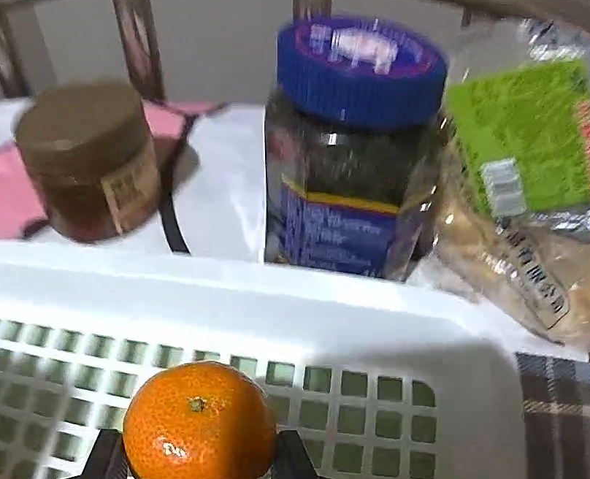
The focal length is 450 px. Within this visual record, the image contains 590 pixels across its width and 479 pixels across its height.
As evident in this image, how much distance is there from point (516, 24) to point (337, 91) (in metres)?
0.116

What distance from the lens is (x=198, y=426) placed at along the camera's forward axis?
9.4 centimetres

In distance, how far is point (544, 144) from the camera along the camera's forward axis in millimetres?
172

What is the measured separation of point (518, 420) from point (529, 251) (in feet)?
0.269

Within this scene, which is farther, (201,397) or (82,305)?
(82,305)

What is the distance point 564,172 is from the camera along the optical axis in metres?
0.172

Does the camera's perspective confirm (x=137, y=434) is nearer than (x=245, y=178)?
Yes

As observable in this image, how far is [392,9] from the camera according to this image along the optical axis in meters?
0.315

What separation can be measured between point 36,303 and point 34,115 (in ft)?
0.341

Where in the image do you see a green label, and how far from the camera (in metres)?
(555, 189), 0.177 metres

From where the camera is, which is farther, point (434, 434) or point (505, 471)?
point (434, 434)

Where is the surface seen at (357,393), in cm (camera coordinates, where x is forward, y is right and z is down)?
(17.4, 2.7, 6.1)

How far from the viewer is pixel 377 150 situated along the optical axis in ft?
0.500

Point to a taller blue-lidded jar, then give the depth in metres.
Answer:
(355,146), 0.152 metres

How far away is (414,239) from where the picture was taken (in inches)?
7.57

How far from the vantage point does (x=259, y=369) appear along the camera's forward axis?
0.578 ft

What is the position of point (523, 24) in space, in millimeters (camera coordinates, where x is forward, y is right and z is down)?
(177, 113, -106)

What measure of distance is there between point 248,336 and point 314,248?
1.79 inches

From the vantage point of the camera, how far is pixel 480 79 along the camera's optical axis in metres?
0.175
